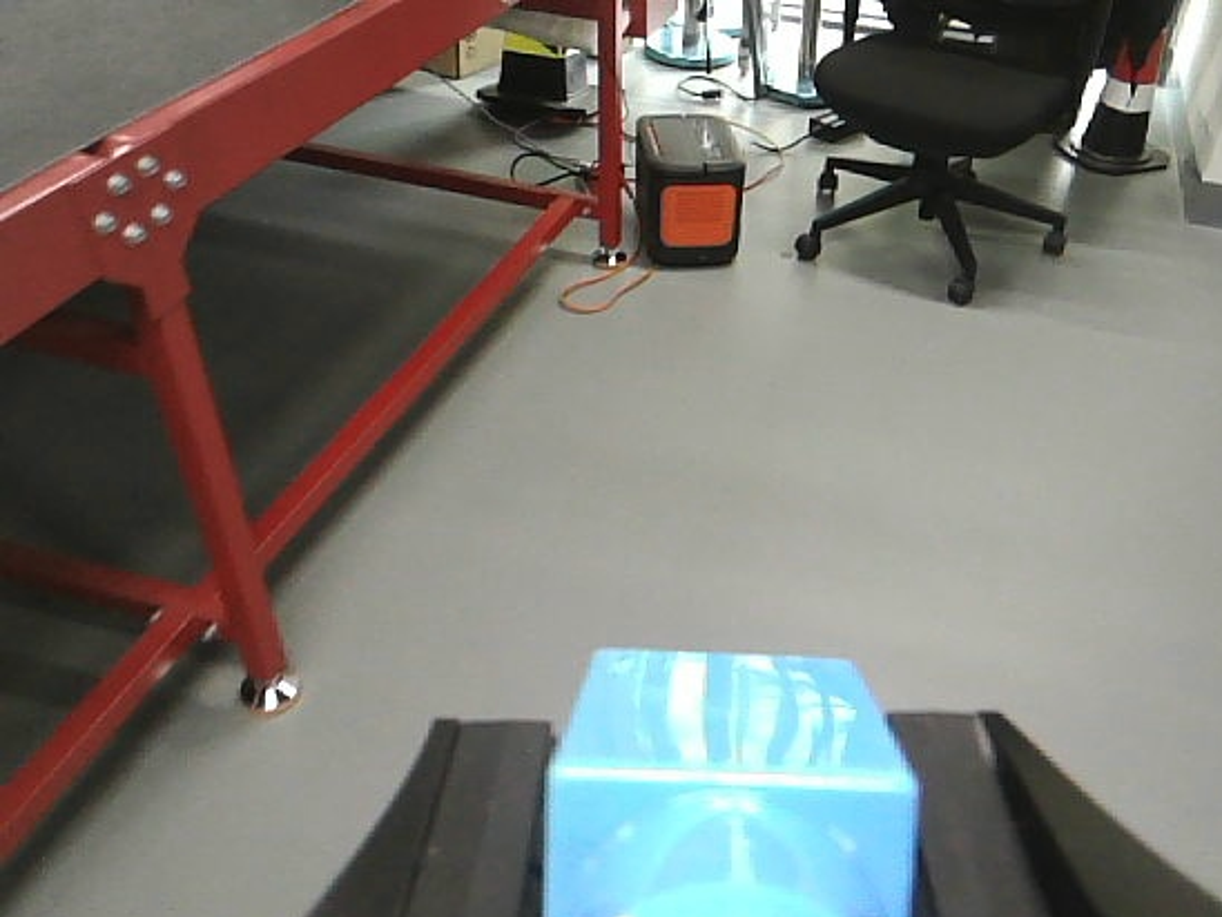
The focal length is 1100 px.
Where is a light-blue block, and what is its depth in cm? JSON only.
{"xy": [730, 808], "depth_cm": 8.9}
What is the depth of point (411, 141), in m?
2.884
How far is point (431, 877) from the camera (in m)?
0.090
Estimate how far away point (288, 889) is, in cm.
130.0
